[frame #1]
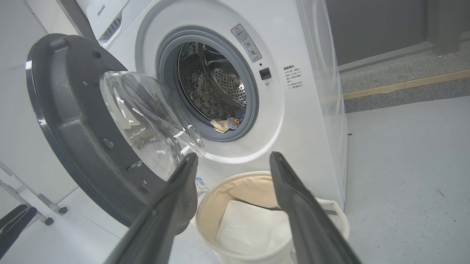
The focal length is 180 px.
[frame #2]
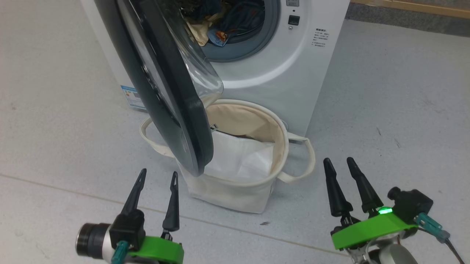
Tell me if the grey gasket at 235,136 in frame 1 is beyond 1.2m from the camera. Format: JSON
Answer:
{"value": false}
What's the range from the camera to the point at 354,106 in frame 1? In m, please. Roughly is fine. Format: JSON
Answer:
{"value_m": 0.94}
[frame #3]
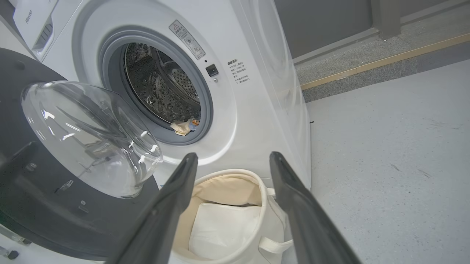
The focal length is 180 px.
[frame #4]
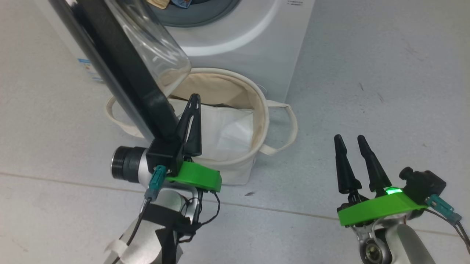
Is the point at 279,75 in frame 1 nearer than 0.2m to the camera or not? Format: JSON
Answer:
{"value": false}
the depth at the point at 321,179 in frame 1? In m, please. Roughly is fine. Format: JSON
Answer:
{"value_m": 0.50}
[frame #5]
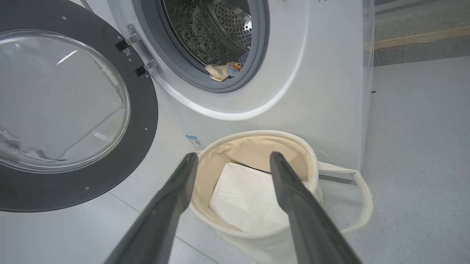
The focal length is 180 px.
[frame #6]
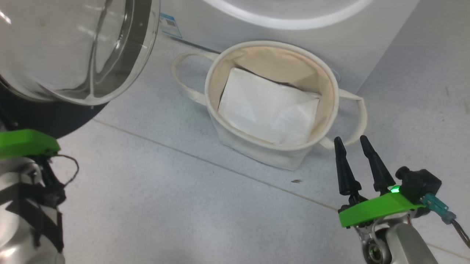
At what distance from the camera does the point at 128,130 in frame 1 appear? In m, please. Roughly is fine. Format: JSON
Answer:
{"value_m": 0.32}
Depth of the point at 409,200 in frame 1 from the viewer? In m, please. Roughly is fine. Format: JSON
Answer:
{"value_m": 0.51}
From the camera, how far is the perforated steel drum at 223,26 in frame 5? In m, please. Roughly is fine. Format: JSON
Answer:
{"value_m": 0.72}
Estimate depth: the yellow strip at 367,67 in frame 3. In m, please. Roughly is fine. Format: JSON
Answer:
{"value_m": 0.86}
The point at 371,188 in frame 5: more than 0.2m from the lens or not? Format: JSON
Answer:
{"value": true}
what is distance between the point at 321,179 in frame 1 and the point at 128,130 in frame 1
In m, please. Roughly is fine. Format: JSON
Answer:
{"value_m": 0.48}
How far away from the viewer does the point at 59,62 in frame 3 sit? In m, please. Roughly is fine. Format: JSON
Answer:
{"value_m": 0.50}
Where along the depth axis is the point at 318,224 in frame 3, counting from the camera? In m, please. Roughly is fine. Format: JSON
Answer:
{"value_m": 0.06}
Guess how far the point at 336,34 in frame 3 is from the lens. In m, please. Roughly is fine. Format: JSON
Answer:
{"value_m": 1.08}
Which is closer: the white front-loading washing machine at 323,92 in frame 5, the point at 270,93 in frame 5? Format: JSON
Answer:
{"value": "white front-loading washing machine at 323,92 in frame 5"}
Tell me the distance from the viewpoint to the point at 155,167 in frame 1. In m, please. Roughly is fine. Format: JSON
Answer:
{"value_m": 0.34}
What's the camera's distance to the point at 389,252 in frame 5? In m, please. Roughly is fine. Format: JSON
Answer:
{"value_m": 0.35}
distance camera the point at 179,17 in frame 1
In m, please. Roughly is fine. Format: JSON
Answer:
{"value_m": 0.43}
